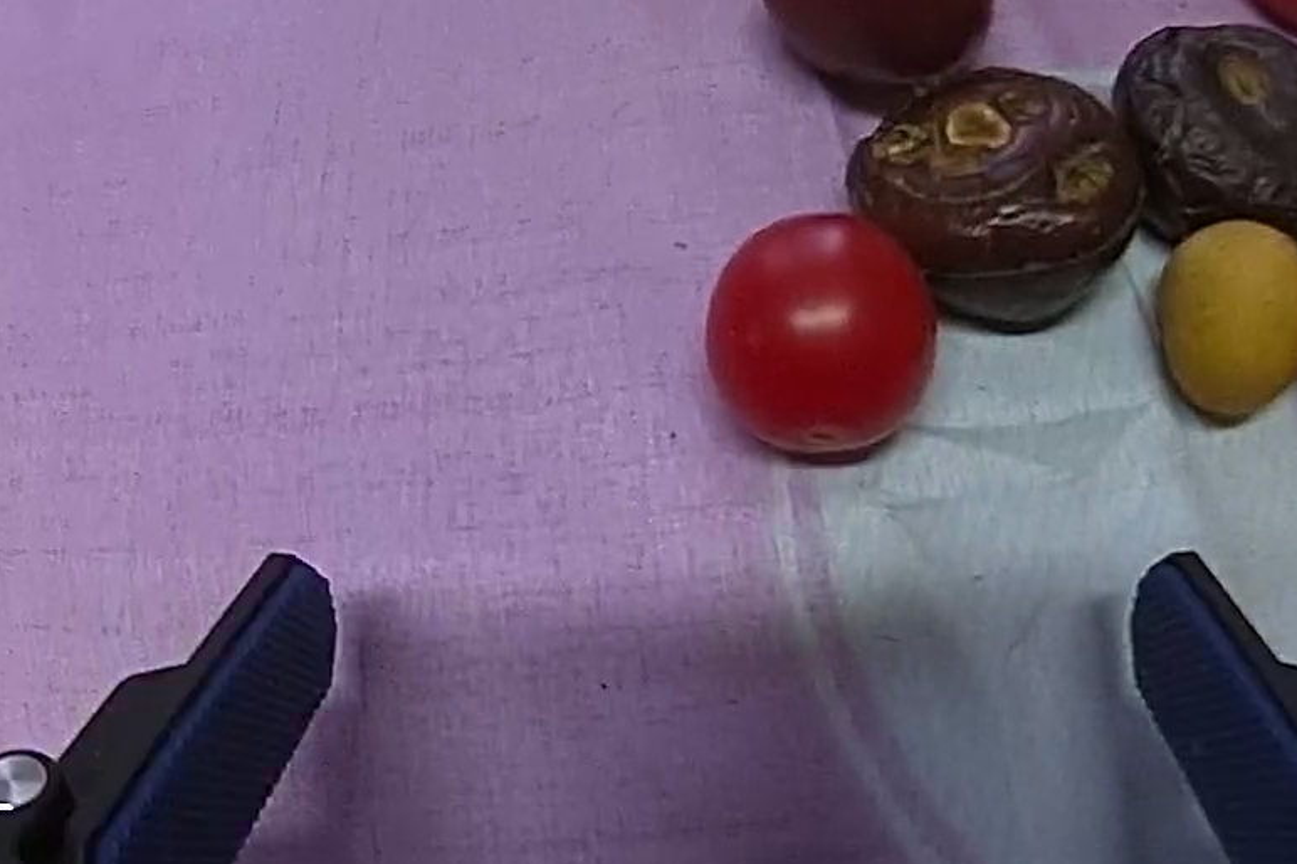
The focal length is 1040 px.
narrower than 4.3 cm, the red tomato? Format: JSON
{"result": true}
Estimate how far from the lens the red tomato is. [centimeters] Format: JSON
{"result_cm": 12.5}
